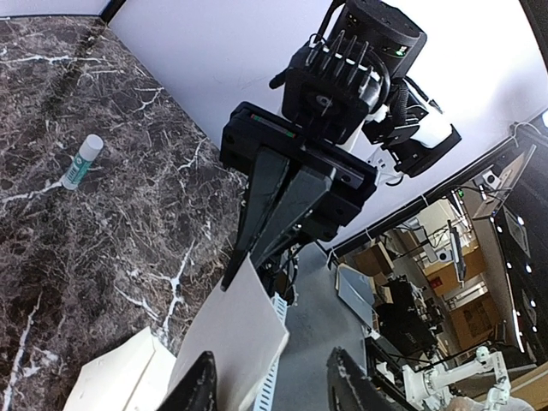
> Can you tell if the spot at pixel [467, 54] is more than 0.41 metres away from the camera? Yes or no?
Yes.
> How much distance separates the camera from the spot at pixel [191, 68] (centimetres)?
71.0 centimetres.
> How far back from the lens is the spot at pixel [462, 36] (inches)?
21.5 inches.
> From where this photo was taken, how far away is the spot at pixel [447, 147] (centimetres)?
41.5 centimetres.
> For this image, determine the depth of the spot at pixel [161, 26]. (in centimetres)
66.4 centimetres.
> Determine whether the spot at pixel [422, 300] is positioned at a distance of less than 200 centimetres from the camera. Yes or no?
No.
